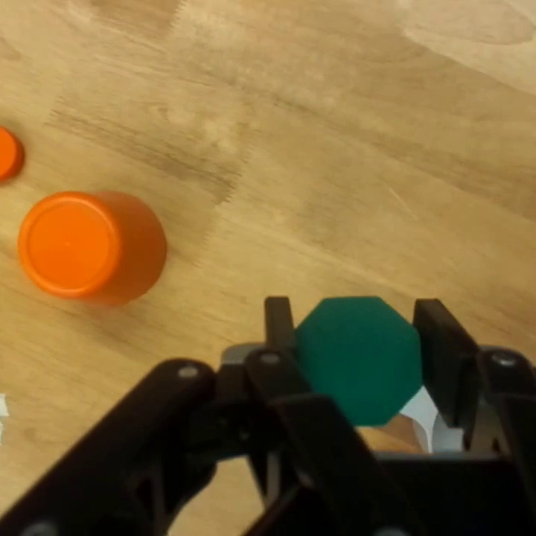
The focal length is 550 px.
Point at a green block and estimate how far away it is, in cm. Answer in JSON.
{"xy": [358, 362], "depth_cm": 15.7}
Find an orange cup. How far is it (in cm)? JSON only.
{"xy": [71, 246], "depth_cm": 28.7}
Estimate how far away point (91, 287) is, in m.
0.289
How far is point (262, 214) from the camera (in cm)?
37.1
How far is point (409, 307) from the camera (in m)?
0.373
